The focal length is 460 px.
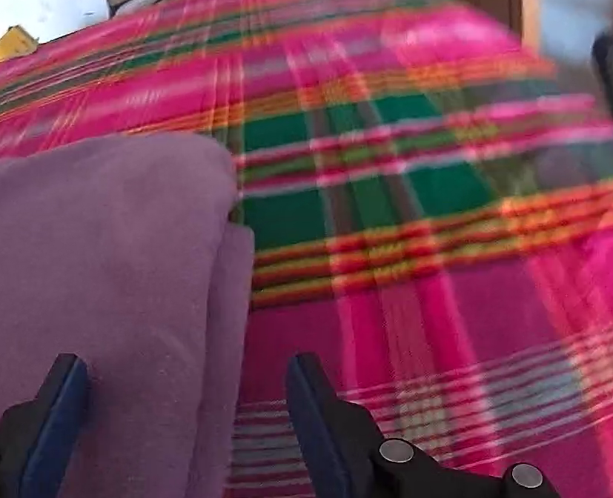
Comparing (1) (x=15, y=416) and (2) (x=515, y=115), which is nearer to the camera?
(1) (x=15, y=416)

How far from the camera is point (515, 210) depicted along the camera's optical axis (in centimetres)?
19.0

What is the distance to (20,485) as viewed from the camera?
0.06 m

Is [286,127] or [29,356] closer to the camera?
[29,356]

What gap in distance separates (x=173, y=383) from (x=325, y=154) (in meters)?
0.15

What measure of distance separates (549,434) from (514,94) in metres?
0.21

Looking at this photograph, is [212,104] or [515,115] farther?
[212,104]

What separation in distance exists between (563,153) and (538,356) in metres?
0.12

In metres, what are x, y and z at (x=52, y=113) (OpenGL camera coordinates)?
(-0.226, 0.127, -0.361)

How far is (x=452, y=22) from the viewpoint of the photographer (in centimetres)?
35.2

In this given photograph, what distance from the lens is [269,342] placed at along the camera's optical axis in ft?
0.53

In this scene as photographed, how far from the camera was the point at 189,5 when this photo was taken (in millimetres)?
549

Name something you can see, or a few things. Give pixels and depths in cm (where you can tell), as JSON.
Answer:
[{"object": "plaid bed", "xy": [490, 291], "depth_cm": 16.3}, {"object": "cloth", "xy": [45, 269]}]

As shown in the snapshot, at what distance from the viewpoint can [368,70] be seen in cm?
30.4

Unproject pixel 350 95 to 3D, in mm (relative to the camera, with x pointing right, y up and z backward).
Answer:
(31, 95, -280)

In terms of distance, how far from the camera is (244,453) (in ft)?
0.43

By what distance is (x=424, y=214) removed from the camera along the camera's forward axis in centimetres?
19.7

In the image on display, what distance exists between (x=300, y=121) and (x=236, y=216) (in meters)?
0.09
